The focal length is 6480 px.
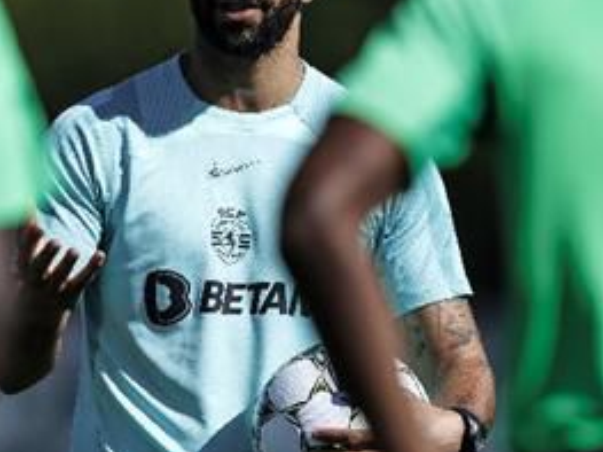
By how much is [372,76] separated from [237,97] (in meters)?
5.41

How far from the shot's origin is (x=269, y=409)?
13.9 metres

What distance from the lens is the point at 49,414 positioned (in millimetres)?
49453

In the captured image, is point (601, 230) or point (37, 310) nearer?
point (601, 230)

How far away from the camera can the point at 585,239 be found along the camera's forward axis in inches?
358

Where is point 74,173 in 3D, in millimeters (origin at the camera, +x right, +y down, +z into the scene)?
(-504, -117, 14394)

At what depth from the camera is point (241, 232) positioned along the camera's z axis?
560 inches

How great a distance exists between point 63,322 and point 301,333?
20.6 inches

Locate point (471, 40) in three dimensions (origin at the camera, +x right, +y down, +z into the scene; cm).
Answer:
(24, -26, 920)

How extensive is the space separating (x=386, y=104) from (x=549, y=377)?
1.55 ft

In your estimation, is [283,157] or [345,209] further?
[283,157]

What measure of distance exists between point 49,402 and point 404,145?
4059 cm

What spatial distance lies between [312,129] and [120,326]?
0.72m

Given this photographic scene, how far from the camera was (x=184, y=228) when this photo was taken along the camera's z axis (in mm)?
14209

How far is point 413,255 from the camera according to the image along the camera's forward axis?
14441 millimetres

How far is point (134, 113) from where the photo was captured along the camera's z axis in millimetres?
14551

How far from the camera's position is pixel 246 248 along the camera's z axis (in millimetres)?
14210

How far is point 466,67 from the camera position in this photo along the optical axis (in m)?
9.17

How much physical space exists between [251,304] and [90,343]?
0.50m

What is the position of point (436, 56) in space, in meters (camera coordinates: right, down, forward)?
(0.19, -0.24, 9.17)

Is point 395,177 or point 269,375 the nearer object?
point 395,177
